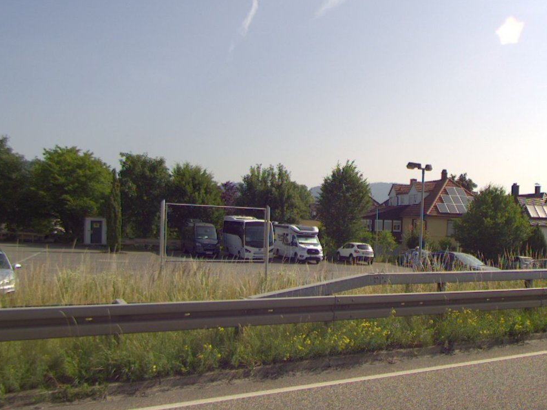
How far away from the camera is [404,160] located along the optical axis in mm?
19928

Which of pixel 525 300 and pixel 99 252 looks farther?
pixel 99 252

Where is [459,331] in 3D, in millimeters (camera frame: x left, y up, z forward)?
(-2635, -1720, 7447)

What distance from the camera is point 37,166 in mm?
56823

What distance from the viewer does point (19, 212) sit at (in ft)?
178

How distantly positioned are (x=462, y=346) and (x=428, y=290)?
87cm

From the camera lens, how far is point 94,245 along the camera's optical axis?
155 feet

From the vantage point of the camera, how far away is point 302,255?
4321 cm

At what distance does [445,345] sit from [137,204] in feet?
145

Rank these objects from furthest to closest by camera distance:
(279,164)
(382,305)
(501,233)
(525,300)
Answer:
1. (279,164)
2. (501,233)
3. (525,300)
4. (382,305)

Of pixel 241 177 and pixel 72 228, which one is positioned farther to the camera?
pixel 72 228

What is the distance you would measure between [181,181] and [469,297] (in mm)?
43275

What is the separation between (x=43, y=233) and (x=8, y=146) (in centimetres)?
900

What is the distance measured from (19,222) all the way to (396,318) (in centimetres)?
5541

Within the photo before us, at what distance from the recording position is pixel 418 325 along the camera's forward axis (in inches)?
284

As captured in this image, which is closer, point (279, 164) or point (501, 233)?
point (501, 233)

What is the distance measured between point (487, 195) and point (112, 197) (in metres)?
31.0

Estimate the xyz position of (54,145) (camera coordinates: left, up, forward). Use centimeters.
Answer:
(2093, 545, 5422)

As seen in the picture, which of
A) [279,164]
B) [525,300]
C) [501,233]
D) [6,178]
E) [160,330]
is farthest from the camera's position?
[6,178]

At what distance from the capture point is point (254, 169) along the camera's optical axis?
49.8m

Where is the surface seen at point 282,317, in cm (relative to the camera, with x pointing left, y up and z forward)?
(-11, -128, 639)

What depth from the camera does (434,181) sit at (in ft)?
190

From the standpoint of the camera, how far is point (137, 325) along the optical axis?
18.5 ft
